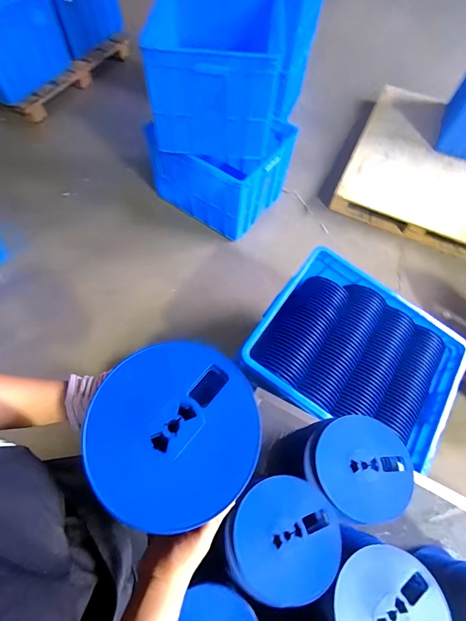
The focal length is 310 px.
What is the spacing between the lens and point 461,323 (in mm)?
1503

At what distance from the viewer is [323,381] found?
94.7cm

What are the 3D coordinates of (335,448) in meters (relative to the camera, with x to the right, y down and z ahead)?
(0.187, 0.256, 0.592)

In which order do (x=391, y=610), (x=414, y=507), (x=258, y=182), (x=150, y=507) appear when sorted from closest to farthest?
(x=150, y=507)
(x=391, y=610)
(x=414, y=507)
(x=258, y=182)

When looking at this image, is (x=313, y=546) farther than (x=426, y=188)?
No

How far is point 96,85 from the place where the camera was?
7.012 ft

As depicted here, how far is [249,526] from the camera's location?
1.752ft

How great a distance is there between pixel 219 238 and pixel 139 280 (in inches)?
17.97

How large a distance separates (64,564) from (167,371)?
0.184 m

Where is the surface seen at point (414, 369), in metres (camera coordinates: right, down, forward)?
(0.571, 0.187, 1.017)

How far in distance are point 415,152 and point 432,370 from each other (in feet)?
4.687

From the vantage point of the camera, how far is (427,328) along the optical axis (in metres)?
1.061

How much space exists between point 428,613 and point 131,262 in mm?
1530

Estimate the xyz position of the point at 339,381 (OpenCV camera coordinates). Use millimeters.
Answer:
(316, 213, 957)

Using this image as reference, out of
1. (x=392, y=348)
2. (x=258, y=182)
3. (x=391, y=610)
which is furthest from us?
(x=258, y=182)

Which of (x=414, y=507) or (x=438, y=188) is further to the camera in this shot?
(x=438, y=188)

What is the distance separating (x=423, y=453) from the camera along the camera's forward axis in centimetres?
90.6

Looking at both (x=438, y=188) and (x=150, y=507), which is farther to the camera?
(x=438, y=188)

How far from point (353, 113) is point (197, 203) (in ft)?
4.200

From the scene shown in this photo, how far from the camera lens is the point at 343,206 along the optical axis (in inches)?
67.13

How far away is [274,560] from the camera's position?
0.515 metres

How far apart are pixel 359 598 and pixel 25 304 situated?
5.191 feet

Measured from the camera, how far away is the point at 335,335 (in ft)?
3.339
